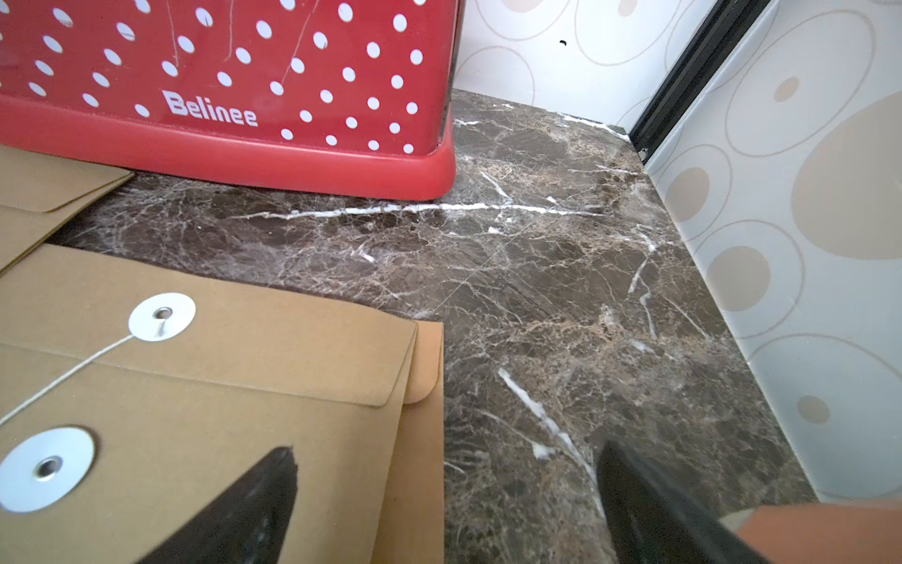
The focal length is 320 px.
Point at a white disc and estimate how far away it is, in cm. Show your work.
Position in the image: (161, 316)
Opposite edges: (155, 295), (169, 338)
Size in the image = sqrt((169 - 155)**2 + (338 - 295)**2) = 45 px
Physical size ~ 2.3 cm
Distance from the camera = focal length * physical size / size in the image = 320 * 2.3 / 45 = 16.4 cm
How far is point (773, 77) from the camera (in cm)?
29.1
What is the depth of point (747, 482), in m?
0.169
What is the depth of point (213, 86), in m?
0.159
